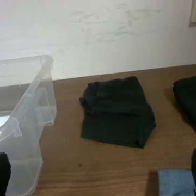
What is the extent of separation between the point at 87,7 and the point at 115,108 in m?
0.326

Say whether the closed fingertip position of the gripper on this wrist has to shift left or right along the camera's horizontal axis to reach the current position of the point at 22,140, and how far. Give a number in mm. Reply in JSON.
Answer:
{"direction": "left", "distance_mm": 98}

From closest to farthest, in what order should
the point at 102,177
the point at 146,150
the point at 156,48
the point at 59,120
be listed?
the point at 102,177
the point at 146,150
the point at 59,120
the point at 156,48

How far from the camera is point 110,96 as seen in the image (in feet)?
1.450

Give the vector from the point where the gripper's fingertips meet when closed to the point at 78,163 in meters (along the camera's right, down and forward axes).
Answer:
(-0.030, 0.077, 0.206)

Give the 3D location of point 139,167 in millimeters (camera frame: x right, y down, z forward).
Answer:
(65, 111, 283)

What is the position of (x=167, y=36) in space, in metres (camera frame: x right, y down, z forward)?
(0.226, -0.200, 0.574)

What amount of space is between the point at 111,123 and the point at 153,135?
0.083 metres

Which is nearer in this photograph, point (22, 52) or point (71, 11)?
point (71, 11)

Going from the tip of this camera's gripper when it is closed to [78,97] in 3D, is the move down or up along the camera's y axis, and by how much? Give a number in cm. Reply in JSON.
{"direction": "up", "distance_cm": 3.5}

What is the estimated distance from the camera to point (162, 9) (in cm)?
53.1

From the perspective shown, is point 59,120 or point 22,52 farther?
point 22,52

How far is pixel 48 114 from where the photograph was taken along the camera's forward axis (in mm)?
383

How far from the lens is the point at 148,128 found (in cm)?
33.5

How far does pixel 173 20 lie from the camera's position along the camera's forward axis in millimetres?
551

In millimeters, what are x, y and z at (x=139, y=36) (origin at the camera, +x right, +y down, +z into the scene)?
(131, -198, 568)

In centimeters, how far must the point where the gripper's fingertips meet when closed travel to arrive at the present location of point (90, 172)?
20.7

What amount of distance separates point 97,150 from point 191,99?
23.5 cm

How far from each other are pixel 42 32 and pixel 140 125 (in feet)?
1.371

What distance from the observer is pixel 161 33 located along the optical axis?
56.9 cm

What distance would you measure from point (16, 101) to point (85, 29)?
29.8cm

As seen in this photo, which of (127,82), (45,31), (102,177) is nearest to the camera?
(102,177)

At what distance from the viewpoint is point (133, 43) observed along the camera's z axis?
0.581 meters

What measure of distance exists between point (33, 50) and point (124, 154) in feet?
1.470

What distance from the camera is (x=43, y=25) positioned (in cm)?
53.7

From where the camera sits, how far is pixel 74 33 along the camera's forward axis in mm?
553
